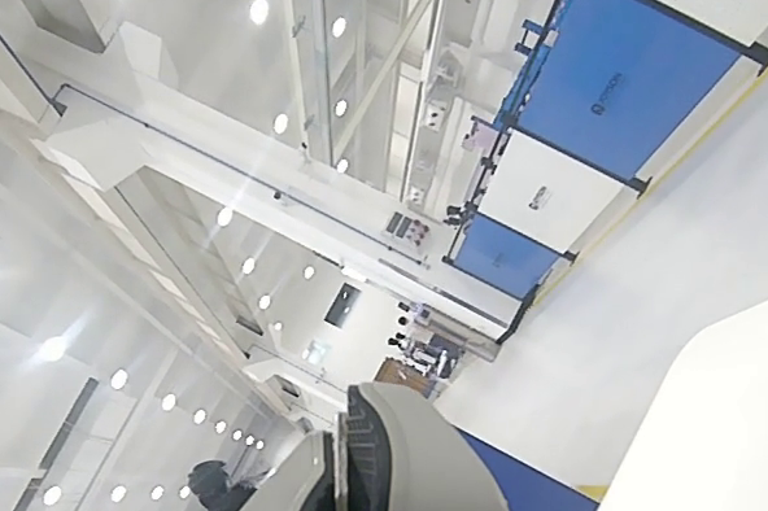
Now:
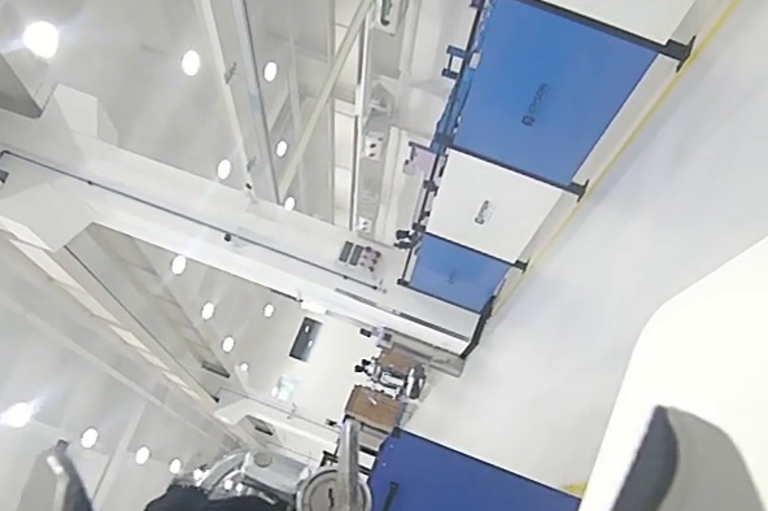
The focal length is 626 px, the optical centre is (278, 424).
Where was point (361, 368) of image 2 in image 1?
[394, 342]
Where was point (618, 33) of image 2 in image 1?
[702, 28]
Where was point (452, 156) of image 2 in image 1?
[514, 136]
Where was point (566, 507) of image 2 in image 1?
[582, 510]
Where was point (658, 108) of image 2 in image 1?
[733, 112]
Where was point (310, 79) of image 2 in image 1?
[379, 39]
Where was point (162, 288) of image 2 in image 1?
[206, 239]
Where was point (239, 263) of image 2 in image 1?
[285, 222]
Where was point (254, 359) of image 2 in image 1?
[289, 320]
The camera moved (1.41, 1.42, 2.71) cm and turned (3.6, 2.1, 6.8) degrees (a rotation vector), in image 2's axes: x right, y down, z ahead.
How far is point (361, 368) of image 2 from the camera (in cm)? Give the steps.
Same point in image 1: (394, 342)
Lens distortion: small
With the camera's turn undone = (394, 342) rotated by (-3.6, -2.1, -6.8) degrees = (362, 370)
Disparity in y = 370 - 368 = 2 px, too small to triangulate
Depth: about 505.4 cm
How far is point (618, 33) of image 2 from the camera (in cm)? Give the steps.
Same point in image 1: (702, 28)
Lens distortion: too large to triangulate
Depth: about 279.3 cm
